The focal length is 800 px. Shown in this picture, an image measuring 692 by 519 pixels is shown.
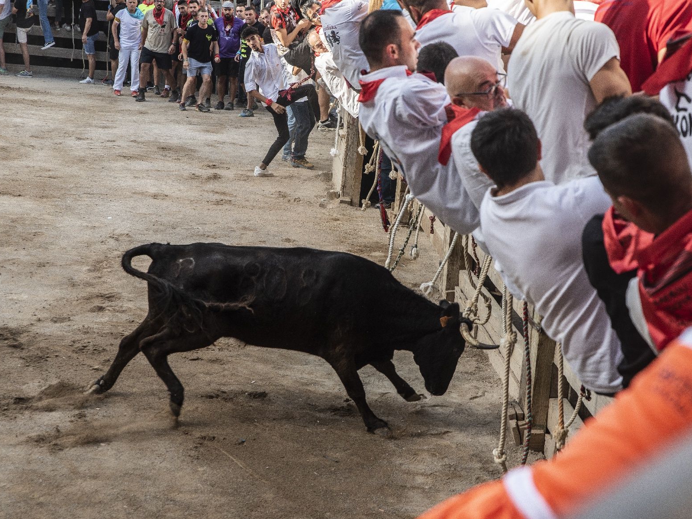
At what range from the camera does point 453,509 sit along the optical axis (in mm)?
1040

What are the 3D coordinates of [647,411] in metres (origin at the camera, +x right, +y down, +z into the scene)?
(0.29, 0.14, 0.76)

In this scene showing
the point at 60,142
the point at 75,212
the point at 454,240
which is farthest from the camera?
the point at 60,142

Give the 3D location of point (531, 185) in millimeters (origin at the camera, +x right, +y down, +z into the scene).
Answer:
(539, -217, 2340)

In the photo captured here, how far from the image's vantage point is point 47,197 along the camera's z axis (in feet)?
28.6

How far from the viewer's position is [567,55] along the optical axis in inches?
105

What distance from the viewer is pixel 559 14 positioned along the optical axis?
8.98 feet

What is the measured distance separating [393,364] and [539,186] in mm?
3045

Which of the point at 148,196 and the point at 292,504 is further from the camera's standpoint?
the point at 148,196

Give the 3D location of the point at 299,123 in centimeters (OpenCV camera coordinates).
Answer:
(-66, -194, 1149)

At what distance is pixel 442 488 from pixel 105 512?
5.10 ft

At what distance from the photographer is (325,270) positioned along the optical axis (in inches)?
178

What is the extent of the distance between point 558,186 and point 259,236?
5847 millimetres

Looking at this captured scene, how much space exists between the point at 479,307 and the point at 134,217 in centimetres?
418

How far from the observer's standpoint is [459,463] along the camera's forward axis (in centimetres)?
415

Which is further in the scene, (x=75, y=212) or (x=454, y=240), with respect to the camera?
(x=75, y=212)

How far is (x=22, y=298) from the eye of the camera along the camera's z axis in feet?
19.4

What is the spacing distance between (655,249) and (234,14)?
16.1 metres

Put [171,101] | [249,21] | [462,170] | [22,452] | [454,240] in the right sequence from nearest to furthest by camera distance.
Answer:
[462,170] → [22,452] → [454,240] → [249,21] → [171,101]

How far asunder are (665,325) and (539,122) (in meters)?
1.27

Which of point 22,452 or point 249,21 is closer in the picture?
point 22,452

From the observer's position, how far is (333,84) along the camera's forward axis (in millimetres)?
9305

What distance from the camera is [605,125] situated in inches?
80.1
